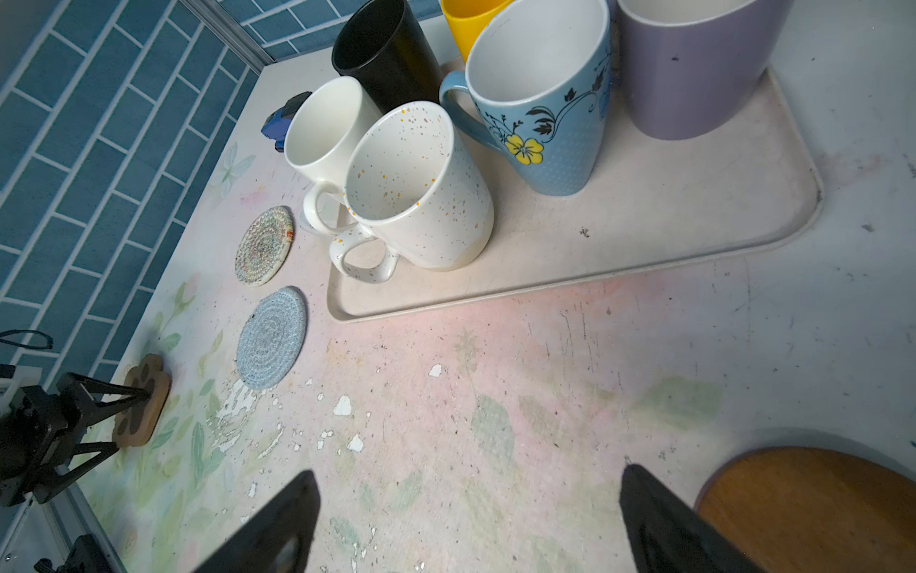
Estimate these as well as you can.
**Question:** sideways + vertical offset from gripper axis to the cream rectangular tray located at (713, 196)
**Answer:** Right 16.8 centimetres; up 4.8 centimetres.

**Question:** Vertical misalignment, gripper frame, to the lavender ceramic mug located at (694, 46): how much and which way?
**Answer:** Up 12.2 centimetres.

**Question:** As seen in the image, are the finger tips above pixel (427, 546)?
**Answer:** Yes.

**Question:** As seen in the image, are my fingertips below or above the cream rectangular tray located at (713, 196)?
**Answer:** Below.

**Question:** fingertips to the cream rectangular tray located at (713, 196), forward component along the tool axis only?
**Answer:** 15.7 centimetres.

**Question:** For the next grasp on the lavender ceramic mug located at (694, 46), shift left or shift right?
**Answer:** Right.

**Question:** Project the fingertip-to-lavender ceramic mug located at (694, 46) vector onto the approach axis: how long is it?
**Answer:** 14.6 centimetres.

